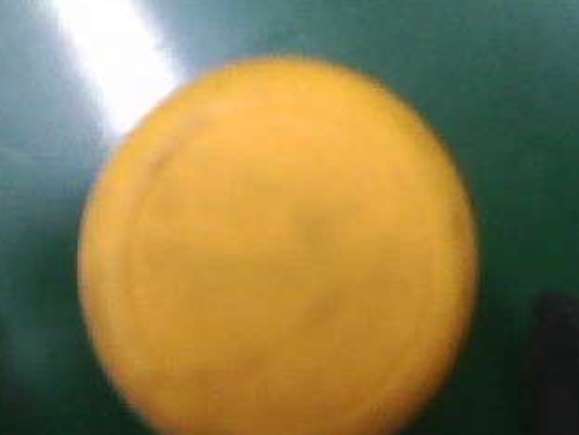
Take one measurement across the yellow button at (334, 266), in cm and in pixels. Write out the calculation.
Actual size ≈ 4.6 cm
Edge pixels: (80, 266), (474, 266)
Size in pixels = 474 − 80 = 394 px
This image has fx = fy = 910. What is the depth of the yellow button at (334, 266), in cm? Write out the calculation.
Depth = focal length × actual size ÷ size in pixels = 910 × 4.6 ÷ 394 = 10.6 cm
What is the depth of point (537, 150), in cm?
16.0
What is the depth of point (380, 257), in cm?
10.2
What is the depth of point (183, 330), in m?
0.102
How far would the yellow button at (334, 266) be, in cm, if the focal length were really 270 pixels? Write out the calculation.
Depth = focal length × actual size ÷ size in pixels = 270 × 4.6 ÷ 394 = 3.2 cm
